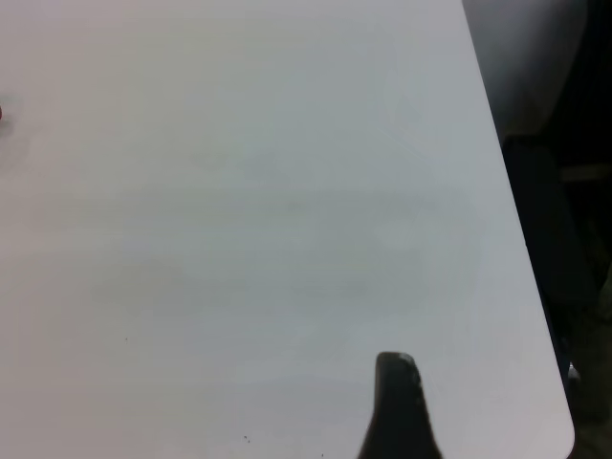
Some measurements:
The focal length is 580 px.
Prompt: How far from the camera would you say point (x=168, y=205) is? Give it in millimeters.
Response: 547

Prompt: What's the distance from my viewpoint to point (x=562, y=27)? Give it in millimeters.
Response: 978

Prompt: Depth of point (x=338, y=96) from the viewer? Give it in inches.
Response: 24.4

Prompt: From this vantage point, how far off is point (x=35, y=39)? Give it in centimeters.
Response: 65.0

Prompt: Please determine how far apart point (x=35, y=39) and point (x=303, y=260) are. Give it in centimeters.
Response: 40.2

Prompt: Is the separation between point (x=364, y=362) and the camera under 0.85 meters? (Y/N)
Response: Y

